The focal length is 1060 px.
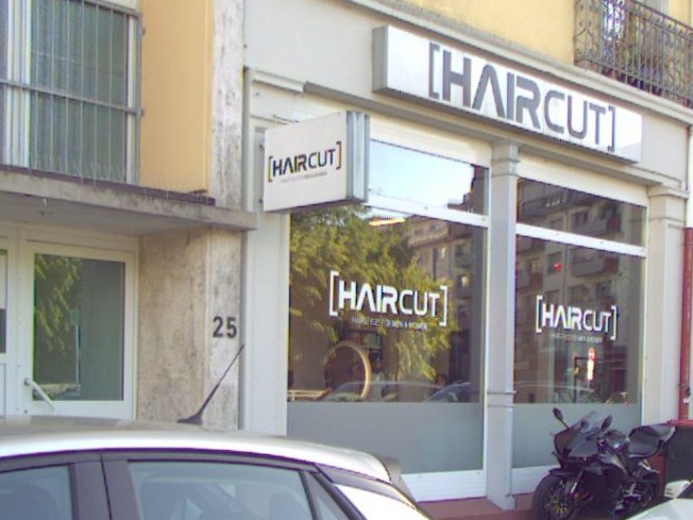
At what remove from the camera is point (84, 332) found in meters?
8.83

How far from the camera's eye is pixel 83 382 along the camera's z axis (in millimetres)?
8795

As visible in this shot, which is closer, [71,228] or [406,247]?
[71,228]

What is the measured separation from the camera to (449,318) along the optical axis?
9882 millimetres

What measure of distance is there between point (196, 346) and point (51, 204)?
1451mm

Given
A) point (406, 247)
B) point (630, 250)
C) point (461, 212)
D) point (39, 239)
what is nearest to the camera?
point (39, 239)

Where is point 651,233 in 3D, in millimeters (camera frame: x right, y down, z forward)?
(3452, -265, 12536)

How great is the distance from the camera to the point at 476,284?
34.4ft

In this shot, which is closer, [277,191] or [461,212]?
[277,191]

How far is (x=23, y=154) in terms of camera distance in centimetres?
764

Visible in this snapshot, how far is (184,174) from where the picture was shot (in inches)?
312

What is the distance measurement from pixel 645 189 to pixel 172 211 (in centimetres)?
690

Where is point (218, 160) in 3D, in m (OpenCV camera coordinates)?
(-0.96, -0.69, 7.82)

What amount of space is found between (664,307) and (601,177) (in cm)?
173

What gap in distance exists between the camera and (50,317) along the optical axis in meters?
9.41

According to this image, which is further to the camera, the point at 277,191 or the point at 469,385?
the point at 469,385

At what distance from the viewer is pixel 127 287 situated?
321 inches

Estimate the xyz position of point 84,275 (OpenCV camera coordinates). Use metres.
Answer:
(-2.25, 0.13, 8.91)

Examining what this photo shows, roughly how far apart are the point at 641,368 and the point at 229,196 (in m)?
6.53

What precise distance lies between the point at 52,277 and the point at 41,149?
75.5 inches

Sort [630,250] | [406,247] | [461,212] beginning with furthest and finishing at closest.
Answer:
[406,247], [630,250], [461,212]

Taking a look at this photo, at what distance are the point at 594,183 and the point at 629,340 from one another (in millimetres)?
1817

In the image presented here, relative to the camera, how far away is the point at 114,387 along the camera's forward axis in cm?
844
